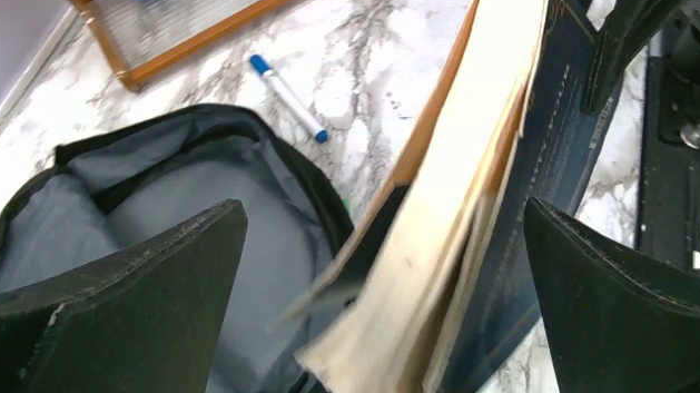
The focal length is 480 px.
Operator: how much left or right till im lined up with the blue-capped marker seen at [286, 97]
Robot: Something like 0.124m left.
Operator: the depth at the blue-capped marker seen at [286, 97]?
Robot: It's about 0.537m away.
